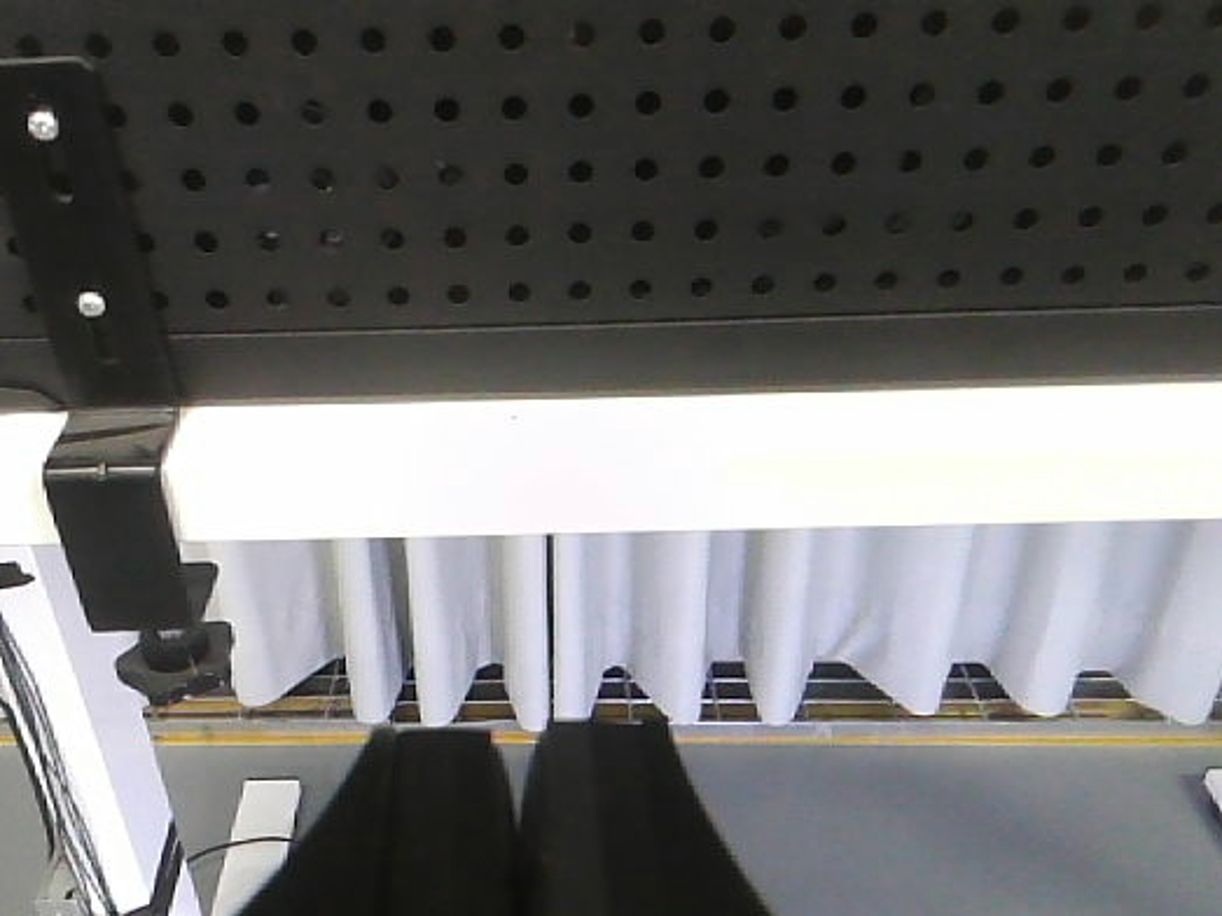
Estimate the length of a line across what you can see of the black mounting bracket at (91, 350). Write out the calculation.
True span ≈ 18.4 cm
Endpoints: (29, 59), (167, 699)
Span in the image = √((167 − 29)² + (699 − 59)²) = 655 px
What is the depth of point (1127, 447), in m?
0.311
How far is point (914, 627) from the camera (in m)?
1.300
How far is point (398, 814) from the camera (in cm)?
9.4
